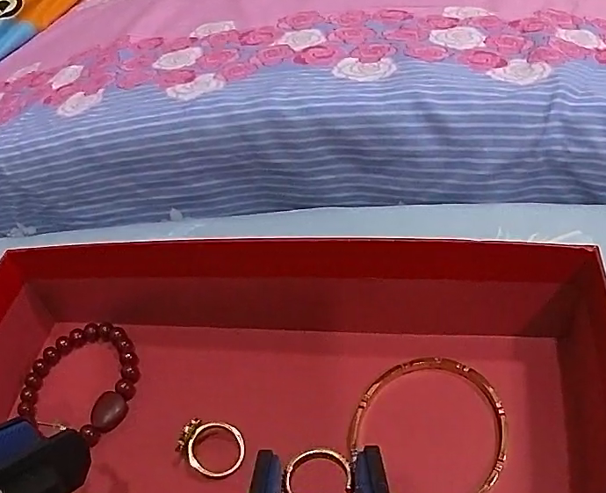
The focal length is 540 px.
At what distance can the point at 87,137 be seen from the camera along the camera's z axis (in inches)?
12.94

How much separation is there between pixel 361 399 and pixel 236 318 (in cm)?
6.3

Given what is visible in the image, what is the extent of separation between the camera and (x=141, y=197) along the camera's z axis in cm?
33.9

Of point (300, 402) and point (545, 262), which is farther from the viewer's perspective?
point (300, 402)

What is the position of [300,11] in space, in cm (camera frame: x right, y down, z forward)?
(-0.3, -19.3, 41.6)

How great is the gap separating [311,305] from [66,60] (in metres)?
0.38

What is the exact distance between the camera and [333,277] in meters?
0.20

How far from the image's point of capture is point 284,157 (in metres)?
0.31

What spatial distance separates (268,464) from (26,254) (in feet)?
0.54

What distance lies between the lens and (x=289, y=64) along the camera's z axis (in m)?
0.34

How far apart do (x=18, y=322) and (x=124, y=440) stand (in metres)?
0.08

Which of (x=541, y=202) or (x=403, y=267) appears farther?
(x=541, y=202)

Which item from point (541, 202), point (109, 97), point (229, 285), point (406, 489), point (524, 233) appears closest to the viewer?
point (406, 489)

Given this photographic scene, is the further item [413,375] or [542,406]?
[413,375]

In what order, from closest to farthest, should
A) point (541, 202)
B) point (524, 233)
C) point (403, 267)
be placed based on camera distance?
point (403, 267) < point (524, 233) < point (541, 202)

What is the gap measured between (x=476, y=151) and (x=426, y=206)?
46 mm

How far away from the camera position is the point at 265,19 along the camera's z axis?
0.41 meters

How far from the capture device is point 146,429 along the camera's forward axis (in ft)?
0.64

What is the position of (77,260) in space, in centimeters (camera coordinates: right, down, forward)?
(-9.5, 0.4, 21.6)

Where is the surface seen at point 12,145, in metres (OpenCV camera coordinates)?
(-0.204, -0.079, 0.345)

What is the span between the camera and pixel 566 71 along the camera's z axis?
0.28 metres

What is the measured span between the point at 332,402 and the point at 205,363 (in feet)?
0.18

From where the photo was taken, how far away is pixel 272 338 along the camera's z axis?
21.8 centimetres
